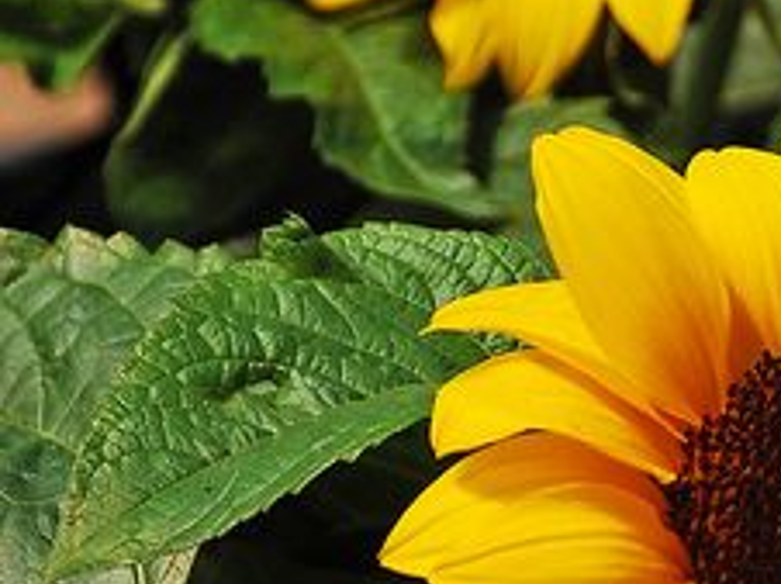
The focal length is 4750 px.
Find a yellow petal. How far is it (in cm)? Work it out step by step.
Location: (547, 540)
Edge pixels: (406, 513), (689, 571)
Size in the image = √((689 − 406)² + (571 − 513)²) = 289 px
True size ≈ 3.8 cm
Distance from the camera = focal length × true size ÷ size in the image = 4750 × 3.8 ÷ 289 = 62.5 cm
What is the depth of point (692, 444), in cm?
63.9
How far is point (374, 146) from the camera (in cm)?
82.2
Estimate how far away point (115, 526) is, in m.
0.656
